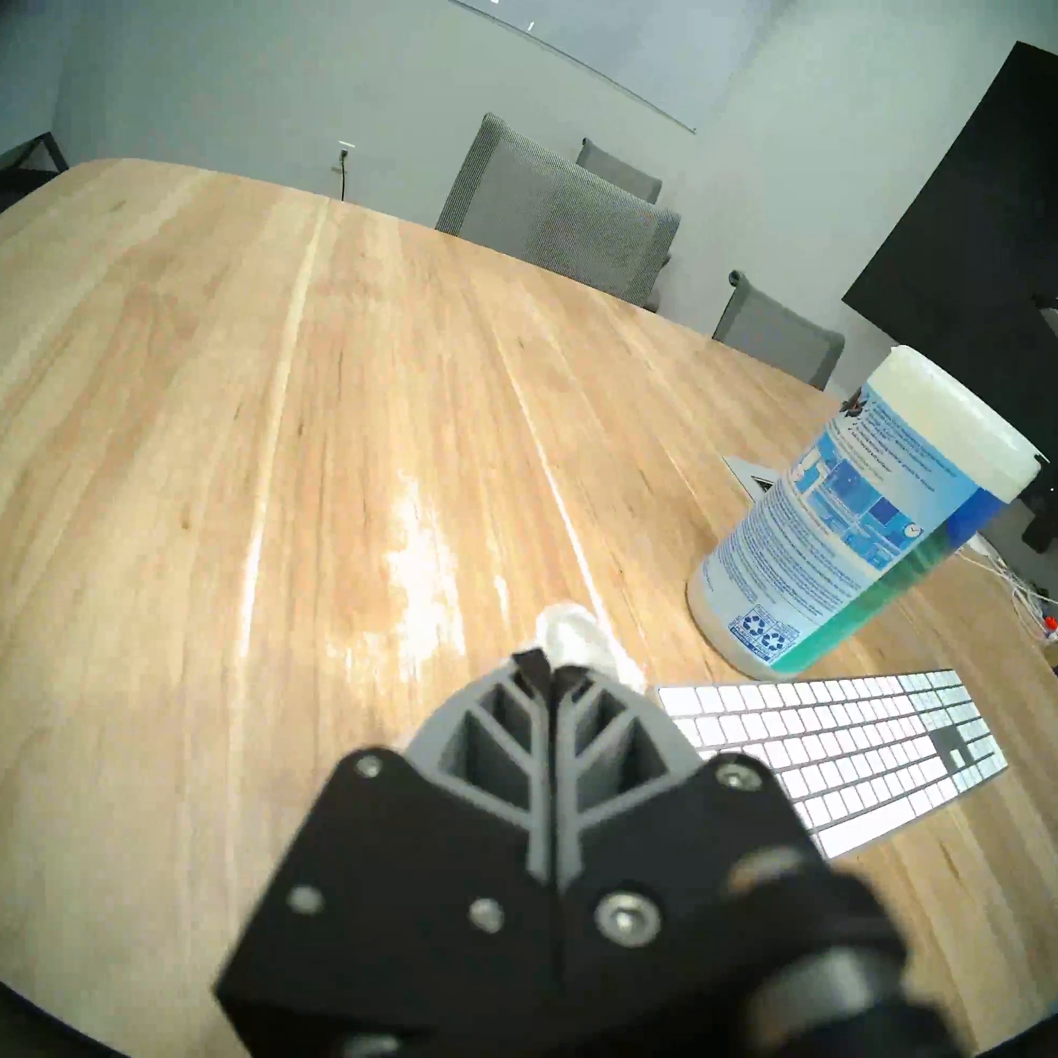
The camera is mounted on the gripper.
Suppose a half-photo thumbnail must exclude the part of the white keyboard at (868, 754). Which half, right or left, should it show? left
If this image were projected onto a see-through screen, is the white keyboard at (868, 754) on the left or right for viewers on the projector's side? right
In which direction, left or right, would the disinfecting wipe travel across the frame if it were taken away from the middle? right
